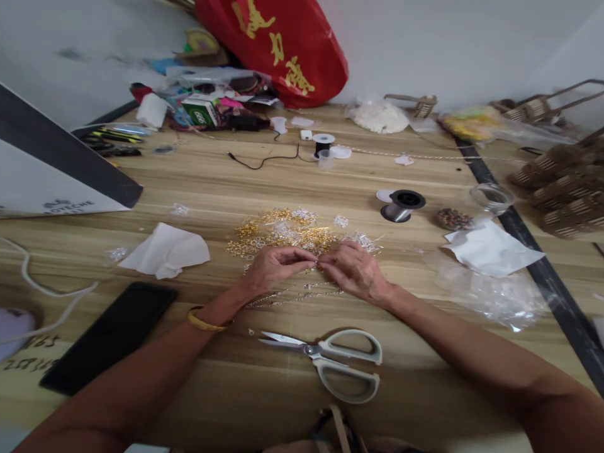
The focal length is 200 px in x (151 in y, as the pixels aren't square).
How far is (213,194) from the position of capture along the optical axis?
0.468 meters

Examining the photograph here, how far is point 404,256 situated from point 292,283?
0.217m

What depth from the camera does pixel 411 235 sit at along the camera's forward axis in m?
0.390

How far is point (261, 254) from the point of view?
28.8cm

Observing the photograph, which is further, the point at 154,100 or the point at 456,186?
the point at 154,100

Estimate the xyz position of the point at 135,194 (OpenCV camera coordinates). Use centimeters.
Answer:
(-36.5, -9.3, 46.2)

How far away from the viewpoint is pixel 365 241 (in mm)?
377

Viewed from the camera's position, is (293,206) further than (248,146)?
No

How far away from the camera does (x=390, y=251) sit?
36.3 cm

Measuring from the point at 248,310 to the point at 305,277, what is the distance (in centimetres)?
10.8

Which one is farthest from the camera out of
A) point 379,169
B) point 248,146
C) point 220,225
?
point 248,146

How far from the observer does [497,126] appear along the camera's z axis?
57.4 centimetres

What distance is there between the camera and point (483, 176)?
0.495 metres

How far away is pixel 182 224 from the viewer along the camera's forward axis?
415mm

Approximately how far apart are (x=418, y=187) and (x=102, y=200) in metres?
0.687

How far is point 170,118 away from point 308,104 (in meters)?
0.473

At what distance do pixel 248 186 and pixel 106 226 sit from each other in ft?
0.968

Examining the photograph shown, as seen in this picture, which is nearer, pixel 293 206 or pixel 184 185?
pixel 293 206

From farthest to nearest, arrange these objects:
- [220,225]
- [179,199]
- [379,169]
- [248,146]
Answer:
[248,146] → [379,169] → [179,199] → [220,225]

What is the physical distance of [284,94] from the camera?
2.317ft

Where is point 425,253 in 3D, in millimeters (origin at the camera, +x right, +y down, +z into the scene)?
(241, 70, 362)

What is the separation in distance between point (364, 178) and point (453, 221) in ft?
0.800

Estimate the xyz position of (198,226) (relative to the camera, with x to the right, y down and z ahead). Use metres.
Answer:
(-0.207, 0.001, 0.409)
